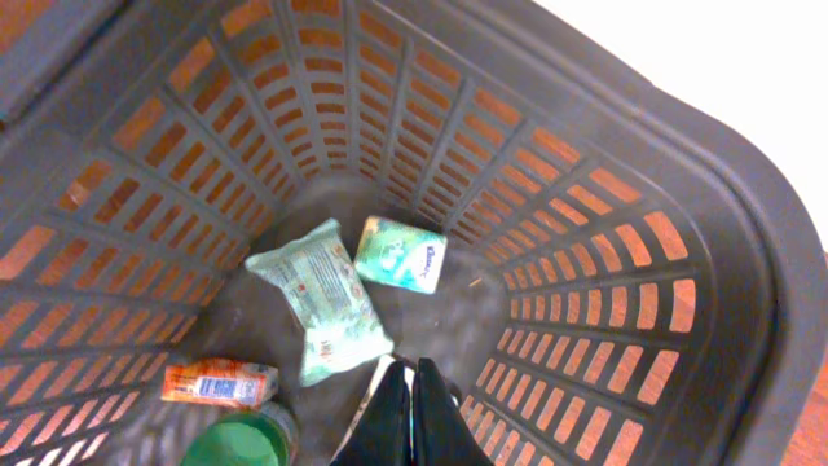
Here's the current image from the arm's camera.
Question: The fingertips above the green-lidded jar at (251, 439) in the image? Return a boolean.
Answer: true

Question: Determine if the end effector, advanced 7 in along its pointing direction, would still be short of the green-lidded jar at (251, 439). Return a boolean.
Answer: false

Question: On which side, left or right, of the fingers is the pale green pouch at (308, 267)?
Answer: left

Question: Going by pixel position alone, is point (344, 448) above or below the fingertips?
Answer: below

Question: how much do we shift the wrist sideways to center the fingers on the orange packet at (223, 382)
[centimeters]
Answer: 14.4 cm left

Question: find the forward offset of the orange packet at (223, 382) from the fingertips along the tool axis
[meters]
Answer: 0.161 m

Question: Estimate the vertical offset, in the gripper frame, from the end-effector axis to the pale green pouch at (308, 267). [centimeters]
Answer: 11.0 cm down

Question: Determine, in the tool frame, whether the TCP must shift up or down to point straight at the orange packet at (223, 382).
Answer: down

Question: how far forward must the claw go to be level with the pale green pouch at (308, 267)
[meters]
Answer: 0.236 m

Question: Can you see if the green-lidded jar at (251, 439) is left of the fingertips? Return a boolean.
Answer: true

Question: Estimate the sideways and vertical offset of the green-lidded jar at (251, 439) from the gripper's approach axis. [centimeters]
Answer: 11.1 cm left, then 17.9 cm down

